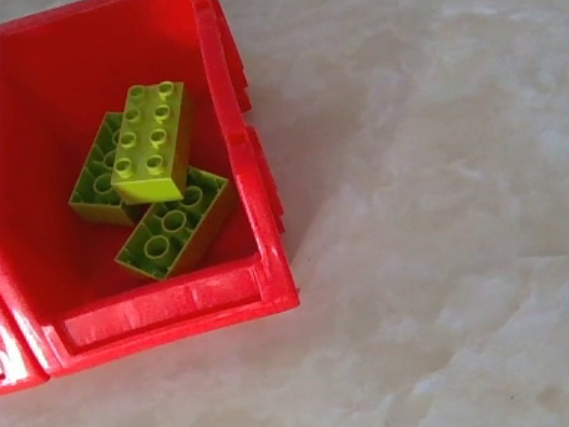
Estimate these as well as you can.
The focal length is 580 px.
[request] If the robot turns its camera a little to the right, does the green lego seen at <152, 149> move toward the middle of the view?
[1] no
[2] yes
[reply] 1
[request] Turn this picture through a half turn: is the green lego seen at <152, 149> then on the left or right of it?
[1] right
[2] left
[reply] 1
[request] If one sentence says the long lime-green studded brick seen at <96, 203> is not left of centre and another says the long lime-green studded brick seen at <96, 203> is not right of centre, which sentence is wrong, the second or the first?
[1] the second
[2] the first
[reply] 2
